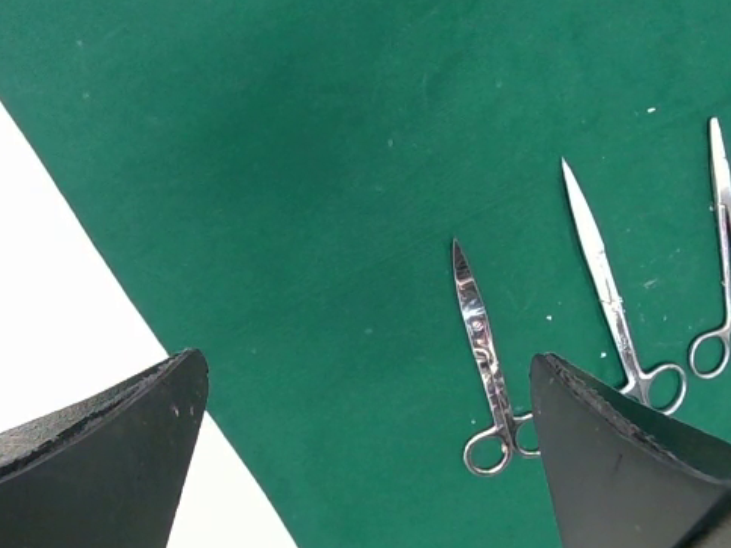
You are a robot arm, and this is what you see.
Prompt: Tell me which of pixel (600,274) and pixel (402,43) sits nearer to the lens.
Response: That's pixel (402,43).

Prompt: Give me the depth of pixel (613,213). In centimeters, please.
Response: Approximately 27.8 centimeters.

Prompt: I need to know if pixel (580,501) is closer than 20 centimeters to the camera.
Response: Yes

Prompt: Depth reading at pixel (615,32) in centimeters?
Response: Maybe 25.4 centimeters.

Prompt: what is distance of pixel (369,541) to the camera
In centimeters, please.
Response: Somewhere near 31.4 centimeters.

Prompt: How far from the camera would you say pixel (630,452) is in centimeters?
Response: Around 8.5 centimeters.

